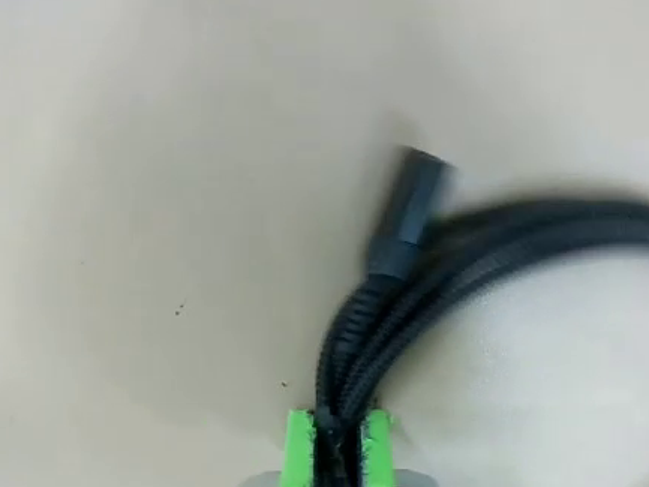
closer to viewer the spot at pixel (438, 155) vs the spot at pixel (50, 486): the spot at pixel (438, 155)
depth reading for the spot at pixel (351, 294): 15 cm
3D dist the spot at pixel (405, 303) to the spot at pixel (412, 38): 7 cm
